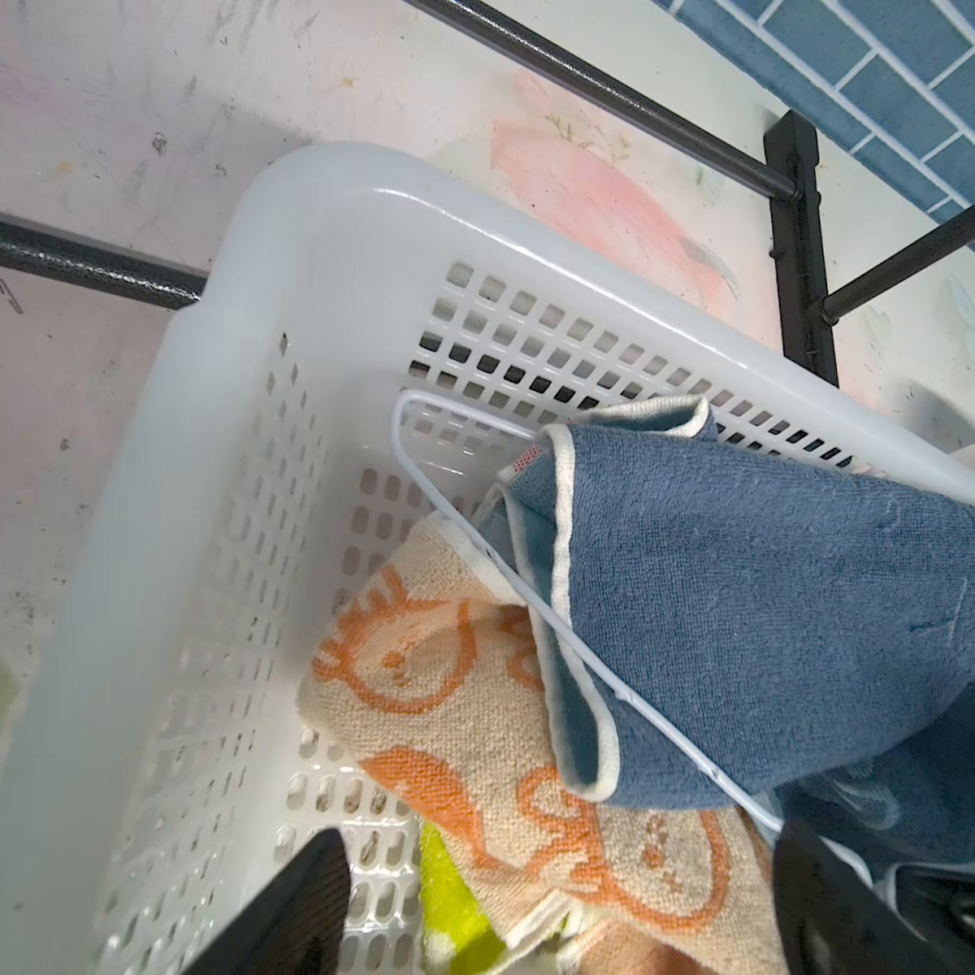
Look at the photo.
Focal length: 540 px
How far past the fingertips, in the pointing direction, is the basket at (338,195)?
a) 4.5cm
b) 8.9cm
b
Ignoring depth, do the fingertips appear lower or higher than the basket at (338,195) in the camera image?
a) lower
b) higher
a
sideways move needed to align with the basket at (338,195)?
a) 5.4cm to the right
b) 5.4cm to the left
b
